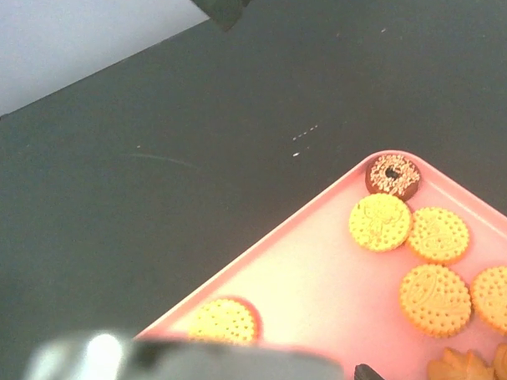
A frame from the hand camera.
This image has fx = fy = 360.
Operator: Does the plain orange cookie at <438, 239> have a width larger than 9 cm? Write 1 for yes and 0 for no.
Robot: 0
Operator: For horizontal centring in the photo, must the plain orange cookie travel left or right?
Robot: left
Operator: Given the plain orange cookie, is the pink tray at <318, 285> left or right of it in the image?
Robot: left
